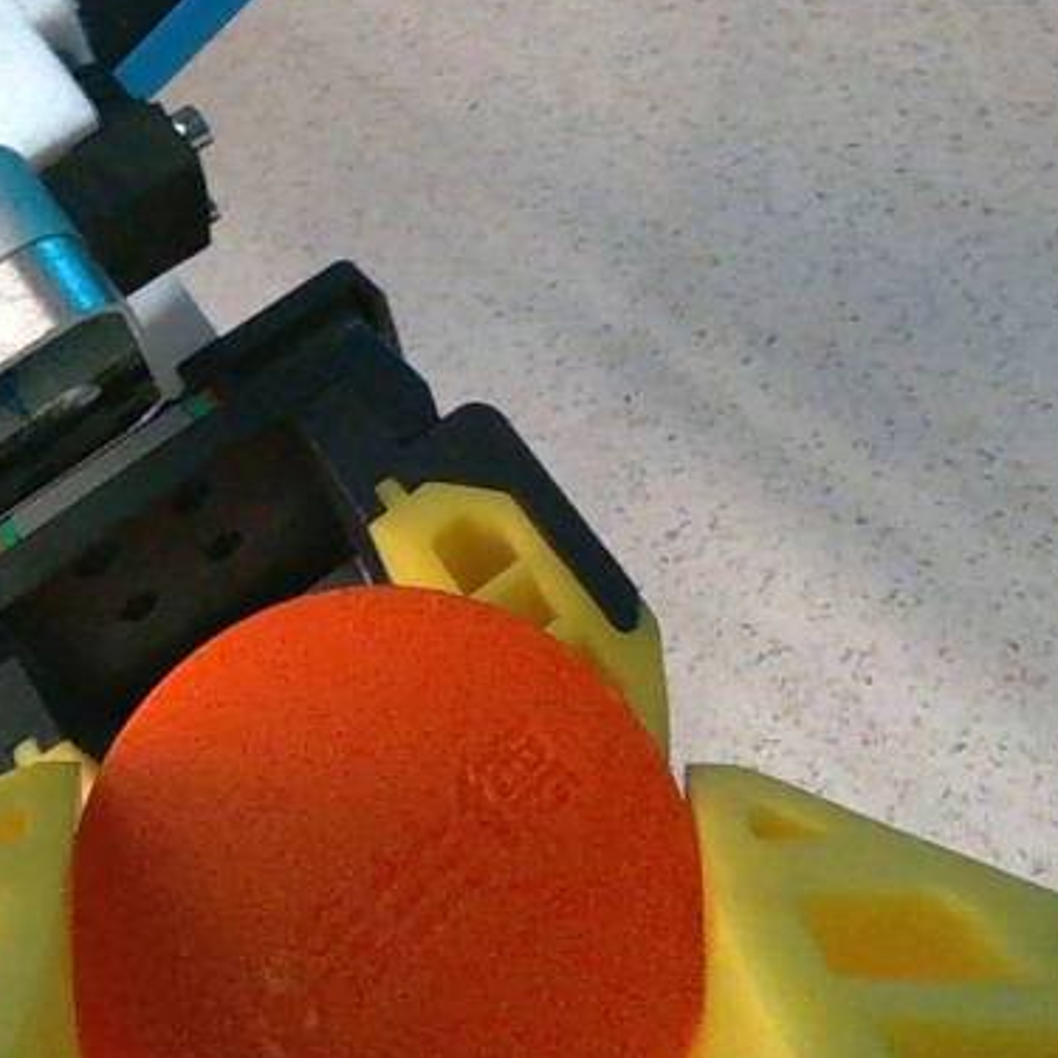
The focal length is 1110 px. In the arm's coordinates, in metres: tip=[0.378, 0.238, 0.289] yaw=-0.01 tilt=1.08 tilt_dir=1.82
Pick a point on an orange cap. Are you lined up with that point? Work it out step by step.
Orange cap: pixel (385, 853)
Where the gripper would land if it went straight down: (395, 836)
Error right in the picture ≈ 0.007 m
Error up in the picture ≈ -0.005 m
Picture right, in the arm's axes = (cos(yaw), sin(yaw)) = (cos(-0.01), sin(-0.01)) = (1.000, -0.010)
Picture up, in the arm's axes = (-sin(yaw), cos(yaw)) = (0.010, 1.000)
Move = error right · picture right + error up · picture up = 0.007 · (1.000, -0.010) + (-0.005) · (0.010, 1.000) = (0.007, -0.005) m
New position = tip + move = (0.378, 0.238) + (0.007, -0.005) = (0.385, 0.233) m
Length of the move = √(0.007² + (-0.005)²) = 0.009 m
Lined up (within 0.02 m)? 0.009 < 0.02, so yes
